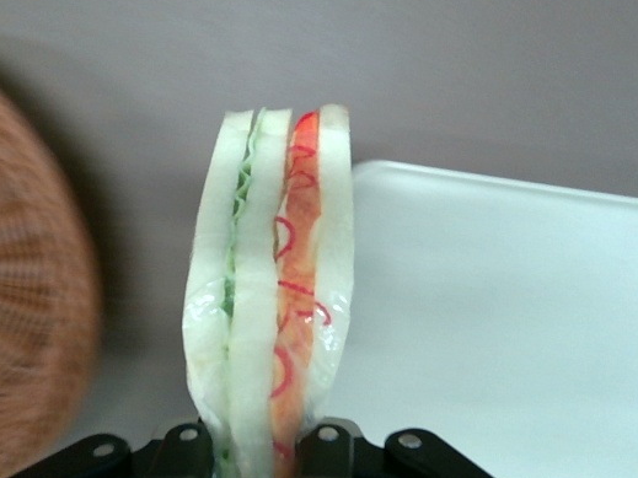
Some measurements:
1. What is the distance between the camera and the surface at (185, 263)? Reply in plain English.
The surface at (185, 263) sits about 29.3 cm away.
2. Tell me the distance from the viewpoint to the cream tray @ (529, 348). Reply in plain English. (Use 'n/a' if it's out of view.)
Looks like 31.3 cm.
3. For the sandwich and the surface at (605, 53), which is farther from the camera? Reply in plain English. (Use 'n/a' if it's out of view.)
The surface at (605, 53) is the more distant one.
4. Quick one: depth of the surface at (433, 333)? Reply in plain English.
Estimated at 30.9 cm.
